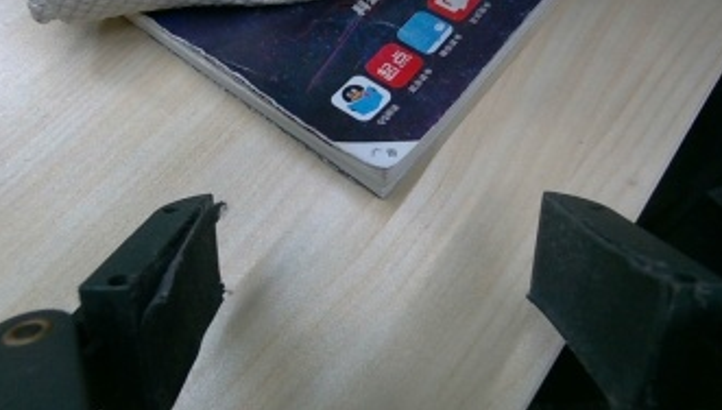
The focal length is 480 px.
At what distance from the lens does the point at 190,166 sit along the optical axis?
12.8cm

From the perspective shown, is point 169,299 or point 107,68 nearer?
point 169,299

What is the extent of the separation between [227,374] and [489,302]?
0.205 feet

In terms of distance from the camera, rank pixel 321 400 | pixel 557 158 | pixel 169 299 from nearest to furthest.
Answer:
pixel 169 299
pixel 321 400
pixel 557 158

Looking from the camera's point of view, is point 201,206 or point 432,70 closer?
point 201,206

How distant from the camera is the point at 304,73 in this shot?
0.426ft

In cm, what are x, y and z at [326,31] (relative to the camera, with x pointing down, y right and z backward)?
(-5.1, -1.0, -13.6)

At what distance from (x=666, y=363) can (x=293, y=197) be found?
0.282 feet

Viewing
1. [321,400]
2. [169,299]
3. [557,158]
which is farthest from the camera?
[557,158]

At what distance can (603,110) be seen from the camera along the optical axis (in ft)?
0.438

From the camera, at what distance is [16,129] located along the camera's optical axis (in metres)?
0.133

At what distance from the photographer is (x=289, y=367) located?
108mm

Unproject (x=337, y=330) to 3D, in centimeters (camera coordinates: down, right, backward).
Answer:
(2.9, -0.6, -11.1)

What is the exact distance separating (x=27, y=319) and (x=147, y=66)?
101 millimetres

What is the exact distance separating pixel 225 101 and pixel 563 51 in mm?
101

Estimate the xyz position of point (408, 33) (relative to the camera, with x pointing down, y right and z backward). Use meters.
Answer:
(-0.049, 0.014, -0.135)

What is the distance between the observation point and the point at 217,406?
105mm

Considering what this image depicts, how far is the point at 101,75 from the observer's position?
140 mm

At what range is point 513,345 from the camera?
0.359ft

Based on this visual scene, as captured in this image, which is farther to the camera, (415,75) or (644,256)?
(415,75)

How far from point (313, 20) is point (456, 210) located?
7.0cm

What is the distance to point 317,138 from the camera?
12.2 cm

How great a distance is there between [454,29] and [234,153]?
72 mm
